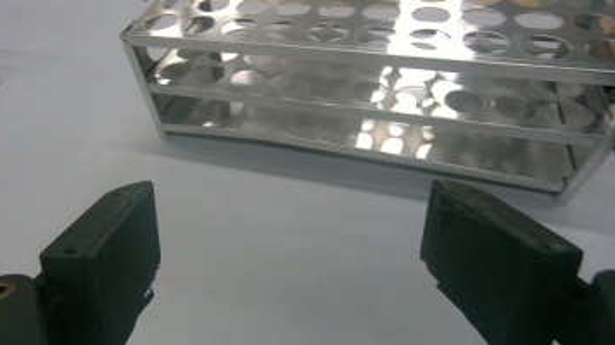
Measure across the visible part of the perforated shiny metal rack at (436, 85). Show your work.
Actual size ≈ 23.0 cm
Edge pixels: (147, 99), (605, 99)
Apparent size = 605 - 147 = 458 px
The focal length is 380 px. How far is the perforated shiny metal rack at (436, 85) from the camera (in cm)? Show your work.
Distance from the camera = focal length * actual size / apparent size = 380 * 23.0 / 458 = 19.1 cm
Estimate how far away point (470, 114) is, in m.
0.178
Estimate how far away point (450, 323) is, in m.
0.160
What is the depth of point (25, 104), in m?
0.301
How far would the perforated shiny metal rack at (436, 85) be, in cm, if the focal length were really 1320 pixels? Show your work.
Distance from the camera = focal length * actual size / apparent size = 1320 * 23.0 / 458 = 66.3 cm
